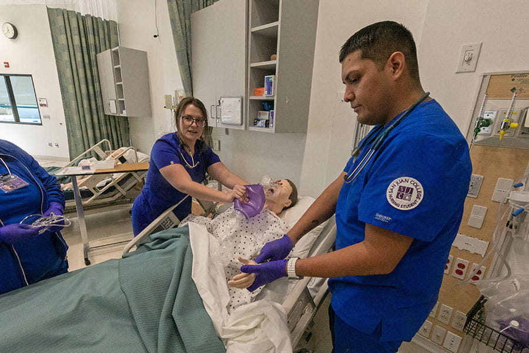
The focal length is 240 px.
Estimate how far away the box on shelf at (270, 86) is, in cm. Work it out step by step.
Endpoints: (270, 75), (269, 96)
Real span ≈ 16.3 cm
Apparent span = √((270 − 269)² + (96 − 75)²) = 21 px
Depth = focal length × real span ÷ apparent span = 240 × 16.3 ÷ 21 = 186.3 cm
